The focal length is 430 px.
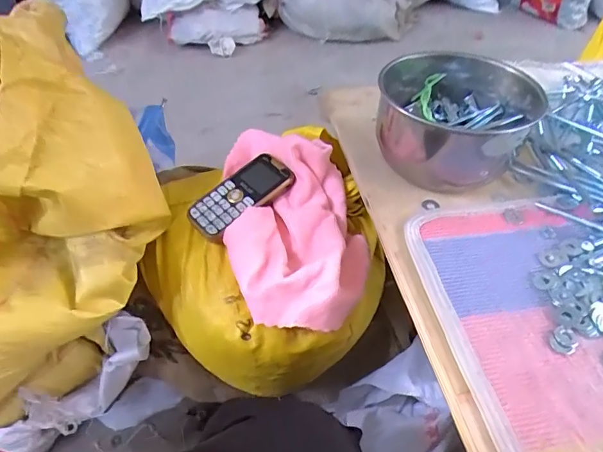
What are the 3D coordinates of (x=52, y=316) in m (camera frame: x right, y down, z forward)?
(-0.231, 0.084, 0.402)

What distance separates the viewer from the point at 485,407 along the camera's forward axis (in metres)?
0.303

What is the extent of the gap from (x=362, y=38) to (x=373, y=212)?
2.424m

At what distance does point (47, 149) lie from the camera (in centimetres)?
39.0

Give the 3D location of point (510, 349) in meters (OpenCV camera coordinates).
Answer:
(0.162, 0.096, 0.335)

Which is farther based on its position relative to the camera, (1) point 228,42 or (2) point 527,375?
(1) point 228,42

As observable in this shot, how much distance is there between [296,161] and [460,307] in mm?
254

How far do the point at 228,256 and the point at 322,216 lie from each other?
4.58 inches

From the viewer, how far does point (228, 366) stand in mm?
469

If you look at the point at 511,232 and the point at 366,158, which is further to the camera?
the point at 366,158

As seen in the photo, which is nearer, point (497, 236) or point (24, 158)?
point (24, 158)

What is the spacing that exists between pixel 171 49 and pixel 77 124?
1.306 metres

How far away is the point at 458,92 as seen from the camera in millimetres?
517

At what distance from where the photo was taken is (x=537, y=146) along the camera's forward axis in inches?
20.93

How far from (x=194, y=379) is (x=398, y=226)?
12.58 inches

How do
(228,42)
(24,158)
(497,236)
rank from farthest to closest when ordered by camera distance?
1. (228,42)
2. (497,236)
3. (24,158)

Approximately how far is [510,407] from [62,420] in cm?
45.9

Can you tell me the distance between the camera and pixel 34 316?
0.398 metres

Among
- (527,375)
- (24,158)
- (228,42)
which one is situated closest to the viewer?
(527,375)

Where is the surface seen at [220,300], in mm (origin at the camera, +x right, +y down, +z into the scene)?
(-87, 79, 461)

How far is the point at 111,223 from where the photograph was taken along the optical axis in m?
0.435

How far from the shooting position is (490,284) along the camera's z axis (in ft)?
1.239

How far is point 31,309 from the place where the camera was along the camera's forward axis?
40.3cm
